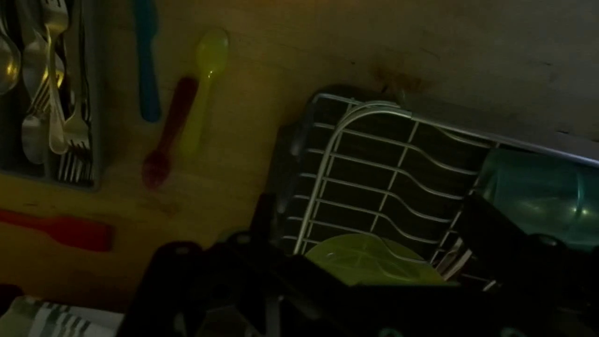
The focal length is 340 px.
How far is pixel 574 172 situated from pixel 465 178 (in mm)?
86

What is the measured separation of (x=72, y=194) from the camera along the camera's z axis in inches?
18.58

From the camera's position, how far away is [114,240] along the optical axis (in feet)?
1.659

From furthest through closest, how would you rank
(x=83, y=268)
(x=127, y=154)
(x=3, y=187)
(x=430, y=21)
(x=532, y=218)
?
(x=83, y=268), (x=3, y=187), (x=127, y=154), (x=430, y=21), (x=532, y=218)

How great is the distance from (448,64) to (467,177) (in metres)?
0.121

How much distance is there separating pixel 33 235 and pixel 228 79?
15.40 inches

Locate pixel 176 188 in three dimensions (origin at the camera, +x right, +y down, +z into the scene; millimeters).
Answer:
(-168, 25, 459)

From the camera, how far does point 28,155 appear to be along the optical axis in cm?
41.7

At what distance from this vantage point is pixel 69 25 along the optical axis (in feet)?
1.111

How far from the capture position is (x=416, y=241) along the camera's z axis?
41.3 centimetres

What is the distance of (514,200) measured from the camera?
29.1cm

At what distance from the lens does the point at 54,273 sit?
0.545m

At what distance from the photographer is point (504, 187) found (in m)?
0.293

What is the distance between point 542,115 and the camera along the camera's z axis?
383 millimetres

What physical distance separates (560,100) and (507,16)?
0.378ft

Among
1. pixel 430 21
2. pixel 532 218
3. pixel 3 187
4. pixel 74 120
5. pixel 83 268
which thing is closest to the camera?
pixel 532 218

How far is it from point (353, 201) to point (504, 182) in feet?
0.511

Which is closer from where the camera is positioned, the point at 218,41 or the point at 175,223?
the point at 218,41

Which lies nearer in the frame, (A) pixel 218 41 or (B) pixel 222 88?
(A) pixel 218 41

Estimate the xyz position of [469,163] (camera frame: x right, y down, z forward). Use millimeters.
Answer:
(164, -6, 336)

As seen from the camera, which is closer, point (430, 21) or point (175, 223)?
point (430, 21)

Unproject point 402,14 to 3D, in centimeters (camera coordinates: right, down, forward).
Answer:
(10.0, -15.6, 34.4)

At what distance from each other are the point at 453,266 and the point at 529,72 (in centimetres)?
23.7
